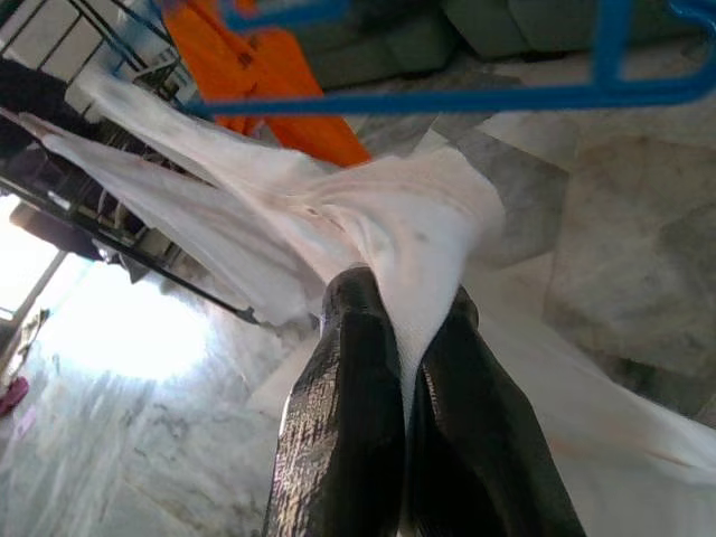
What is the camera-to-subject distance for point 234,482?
1.063 m

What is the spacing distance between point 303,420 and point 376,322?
17mm

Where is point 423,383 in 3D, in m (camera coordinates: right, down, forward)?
(0.008, 0.016, 0.062)

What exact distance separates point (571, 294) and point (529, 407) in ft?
2.839

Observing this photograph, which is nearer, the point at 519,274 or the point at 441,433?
the point at 441,433

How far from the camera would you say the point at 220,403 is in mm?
1229

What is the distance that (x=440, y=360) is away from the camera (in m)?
0.062

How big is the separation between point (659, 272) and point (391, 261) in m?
0.888

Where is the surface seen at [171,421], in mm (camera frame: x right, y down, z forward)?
(-562, 447, 1321)

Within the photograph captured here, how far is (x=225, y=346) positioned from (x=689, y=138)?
4.046ft

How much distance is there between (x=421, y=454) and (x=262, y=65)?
0.788m

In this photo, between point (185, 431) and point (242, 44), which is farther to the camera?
point (185, 431)

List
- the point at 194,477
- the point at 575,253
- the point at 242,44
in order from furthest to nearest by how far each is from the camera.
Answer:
the point at 194,477 → the point at 575,253 → the point at 242,44

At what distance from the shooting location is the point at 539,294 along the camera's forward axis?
87.0cm

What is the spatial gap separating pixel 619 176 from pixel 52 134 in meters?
0.962

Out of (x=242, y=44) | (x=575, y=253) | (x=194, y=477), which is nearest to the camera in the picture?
(x=242, y=44)

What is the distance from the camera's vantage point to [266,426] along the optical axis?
109.0 cm

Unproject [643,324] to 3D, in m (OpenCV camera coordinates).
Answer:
(0.488, 0.097, 0.784)

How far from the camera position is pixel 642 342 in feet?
2.541

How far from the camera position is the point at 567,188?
0.933 m

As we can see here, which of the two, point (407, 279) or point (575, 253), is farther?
point (575, 253)

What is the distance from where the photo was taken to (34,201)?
1.112 meters

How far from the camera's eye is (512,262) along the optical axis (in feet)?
3.037
